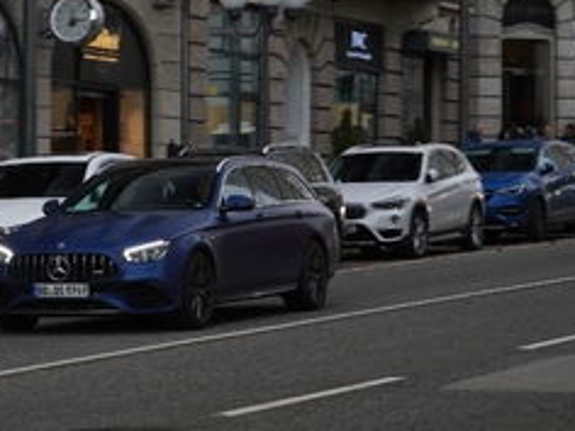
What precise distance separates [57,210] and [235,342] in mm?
3594

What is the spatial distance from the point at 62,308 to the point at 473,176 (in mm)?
20228

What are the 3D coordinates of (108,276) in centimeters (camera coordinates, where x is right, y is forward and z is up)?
(-152, 2285, -52)

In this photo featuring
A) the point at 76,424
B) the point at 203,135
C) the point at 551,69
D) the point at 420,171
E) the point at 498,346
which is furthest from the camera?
the point at 551,69

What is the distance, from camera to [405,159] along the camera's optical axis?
135 ft

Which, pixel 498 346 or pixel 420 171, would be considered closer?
pixel 498 346

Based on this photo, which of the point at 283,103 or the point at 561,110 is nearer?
the point at 283,103

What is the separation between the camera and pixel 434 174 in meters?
41.0

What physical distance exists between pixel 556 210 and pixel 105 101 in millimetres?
7971

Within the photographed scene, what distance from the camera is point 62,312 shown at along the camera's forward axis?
23164 millimetres

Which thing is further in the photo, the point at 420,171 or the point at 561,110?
the point at 561,110

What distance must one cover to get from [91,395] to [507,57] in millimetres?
53813

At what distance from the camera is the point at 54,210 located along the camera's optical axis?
80.7 feet

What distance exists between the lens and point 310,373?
18.5 metres

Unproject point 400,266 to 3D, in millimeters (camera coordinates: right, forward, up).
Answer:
(1535, 36707, -694)

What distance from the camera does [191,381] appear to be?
58.9ft

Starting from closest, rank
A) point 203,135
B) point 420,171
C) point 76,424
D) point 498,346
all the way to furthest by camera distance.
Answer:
point 76,424, point 498,346, point 420,171, point 203,135

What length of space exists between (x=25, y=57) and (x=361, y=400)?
20.5 metres

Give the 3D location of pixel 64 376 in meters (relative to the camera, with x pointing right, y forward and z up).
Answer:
(-1.52, 18.45, -1.10)

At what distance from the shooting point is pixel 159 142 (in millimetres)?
47730

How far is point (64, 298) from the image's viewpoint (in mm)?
22948

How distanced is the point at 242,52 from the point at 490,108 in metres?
17.3

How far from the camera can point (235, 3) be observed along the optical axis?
42.8 m
